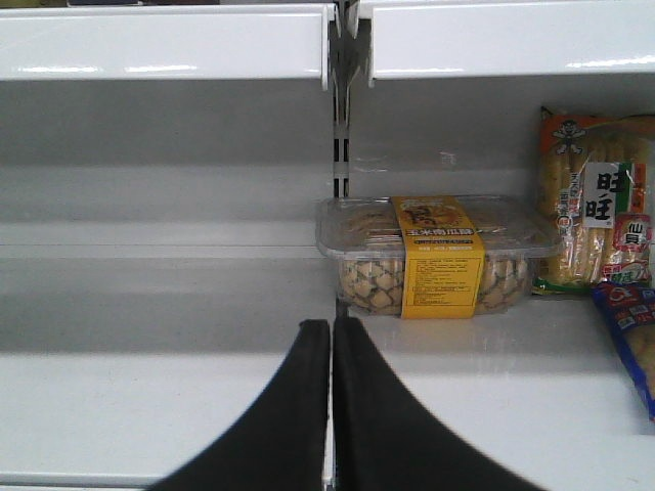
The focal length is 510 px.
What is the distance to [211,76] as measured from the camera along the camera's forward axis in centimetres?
22.8

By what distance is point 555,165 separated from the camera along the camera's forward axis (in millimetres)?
547

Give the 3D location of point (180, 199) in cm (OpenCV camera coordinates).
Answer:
(-18.5, -4.0, 63.6)

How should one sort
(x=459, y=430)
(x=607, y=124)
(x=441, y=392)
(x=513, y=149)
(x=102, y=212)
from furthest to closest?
1. (x=102, y=212)
2. (x=513, y=149)
3. (x=607, y=124)
4. (x=441, y=392)
5. (x=459, y=430)

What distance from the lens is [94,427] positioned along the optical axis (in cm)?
39.9

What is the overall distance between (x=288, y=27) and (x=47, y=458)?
1.153ft

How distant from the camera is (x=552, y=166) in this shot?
0.549m

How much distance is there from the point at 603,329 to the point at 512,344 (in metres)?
0.100

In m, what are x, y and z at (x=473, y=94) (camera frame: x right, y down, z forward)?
(0.164, -0.154, 0.566)

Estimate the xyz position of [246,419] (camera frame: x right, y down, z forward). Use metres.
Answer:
(-0.012, 0.028, 0.075)

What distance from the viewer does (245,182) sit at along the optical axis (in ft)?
2.044

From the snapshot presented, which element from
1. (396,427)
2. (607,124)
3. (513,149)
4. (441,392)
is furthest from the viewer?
(513,149)

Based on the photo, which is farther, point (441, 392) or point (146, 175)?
point (146, 175)

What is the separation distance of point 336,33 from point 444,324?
1.179ft

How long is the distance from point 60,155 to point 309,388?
63.7 cm

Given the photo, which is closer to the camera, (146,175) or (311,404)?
(311,404)

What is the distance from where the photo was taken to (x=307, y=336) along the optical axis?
105mm

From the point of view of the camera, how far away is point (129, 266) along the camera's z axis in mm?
653

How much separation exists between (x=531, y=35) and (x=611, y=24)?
0.102 ft

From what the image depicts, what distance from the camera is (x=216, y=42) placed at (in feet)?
0.741

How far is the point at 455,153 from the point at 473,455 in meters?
0.561

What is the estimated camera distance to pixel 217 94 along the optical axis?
57.8cm

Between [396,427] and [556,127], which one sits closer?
[396,427]
